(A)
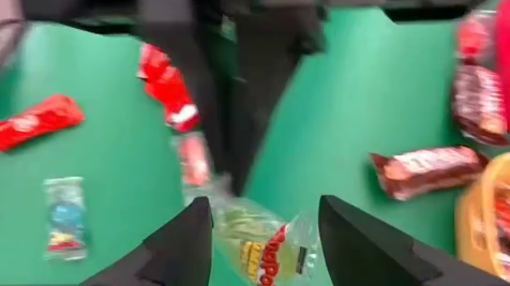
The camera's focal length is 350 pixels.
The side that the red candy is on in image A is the left.
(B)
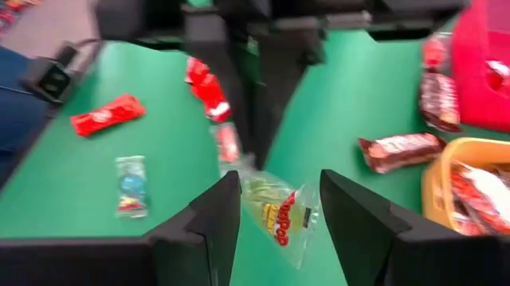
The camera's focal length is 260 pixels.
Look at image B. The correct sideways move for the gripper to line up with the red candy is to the left.
